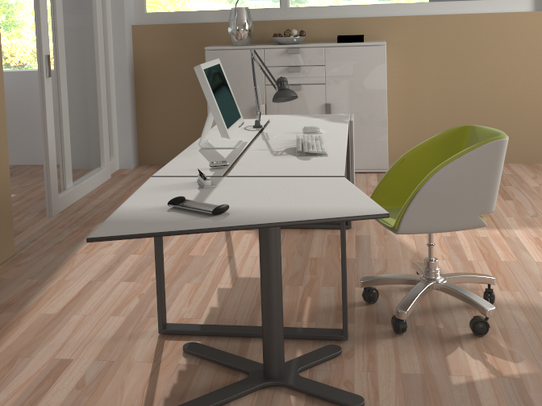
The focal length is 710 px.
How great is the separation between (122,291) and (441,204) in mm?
1641

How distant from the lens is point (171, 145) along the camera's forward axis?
6.56m

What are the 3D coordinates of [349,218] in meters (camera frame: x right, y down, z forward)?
(0.25, 0.05, 2.33)

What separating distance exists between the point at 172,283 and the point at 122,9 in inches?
128

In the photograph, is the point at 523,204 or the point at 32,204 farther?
the point at 32,204

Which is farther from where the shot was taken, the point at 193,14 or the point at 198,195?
the point at 193,14

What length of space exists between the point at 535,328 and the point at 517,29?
3.54 m

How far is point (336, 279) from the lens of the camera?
3.74m

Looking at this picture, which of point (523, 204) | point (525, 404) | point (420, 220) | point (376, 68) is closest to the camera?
point (525, 404)

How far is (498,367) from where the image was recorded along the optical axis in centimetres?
284

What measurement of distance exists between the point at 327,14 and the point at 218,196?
3974mm

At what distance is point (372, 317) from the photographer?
3285 millimetres

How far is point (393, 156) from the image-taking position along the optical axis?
6335 millimetres

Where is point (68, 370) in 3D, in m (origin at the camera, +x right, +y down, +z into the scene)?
(-0.79, 0.64, 2.88)

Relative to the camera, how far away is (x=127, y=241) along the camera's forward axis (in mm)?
4423

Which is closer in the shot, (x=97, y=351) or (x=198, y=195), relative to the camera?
(x=198, y=195)

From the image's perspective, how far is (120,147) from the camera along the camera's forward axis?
21.1 ft

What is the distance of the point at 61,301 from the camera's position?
3541mm

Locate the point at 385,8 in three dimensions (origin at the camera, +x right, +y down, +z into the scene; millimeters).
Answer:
(1016, -1697, 6085)

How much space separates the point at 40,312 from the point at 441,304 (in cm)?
186

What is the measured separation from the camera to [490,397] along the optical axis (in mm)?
2637

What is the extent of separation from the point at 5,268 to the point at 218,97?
1.60 m

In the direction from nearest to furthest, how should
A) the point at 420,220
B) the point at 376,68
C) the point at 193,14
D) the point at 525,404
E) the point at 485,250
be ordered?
the point at 525,404 → the point at 420,220 → the point at 485,250 → the point at 376,68 → the point at 193,14
